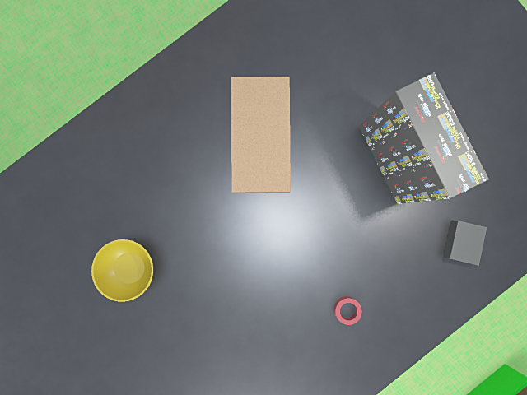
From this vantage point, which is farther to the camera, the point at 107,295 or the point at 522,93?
the point at 522,93

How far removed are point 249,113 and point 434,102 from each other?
1.044 ft

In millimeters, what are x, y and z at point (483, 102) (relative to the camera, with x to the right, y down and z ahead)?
(421, -182, 751)

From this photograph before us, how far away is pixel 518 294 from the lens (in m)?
1.563

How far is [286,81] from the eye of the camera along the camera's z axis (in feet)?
2.371

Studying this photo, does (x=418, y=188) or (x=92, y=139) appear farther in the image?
(x=92, y=139)

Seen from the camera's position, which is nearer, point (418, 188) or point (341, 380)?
point (418, 188)

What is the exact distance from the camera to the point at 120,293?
0.713m

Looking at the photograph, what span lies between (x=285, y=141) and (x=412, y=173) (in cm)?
22.8

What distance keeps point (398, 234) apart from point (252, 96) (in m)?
0.374

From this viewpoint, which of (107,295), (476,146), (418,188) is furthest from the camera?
(476,146)

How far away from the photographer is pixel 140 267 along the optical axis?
73.2cm

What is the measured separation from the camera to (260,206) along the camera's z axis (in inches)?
29.21

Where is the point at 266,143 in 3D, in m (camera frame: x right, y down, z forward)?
(0.005, -0.098, 0.717)

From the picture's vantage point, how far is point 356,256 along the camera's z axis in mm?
737

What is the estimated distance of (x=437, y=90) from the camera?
539 millimetres

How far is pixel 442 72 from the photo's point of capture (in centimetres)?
75.4

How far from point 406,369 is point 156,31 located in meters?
1.515

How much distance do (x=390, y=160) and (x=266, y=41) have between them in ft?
1.083

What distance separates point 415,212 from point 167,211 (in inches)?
18.40

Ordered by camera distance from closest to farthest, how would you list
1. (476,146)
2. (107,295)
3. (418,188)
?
(418,188) → (107,295) → (476,146)

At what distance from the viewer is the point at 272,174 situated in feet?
2.343

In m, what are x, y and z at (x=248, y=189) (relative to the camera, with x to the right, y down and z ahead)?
(-0.028, -0.014, 0.713)
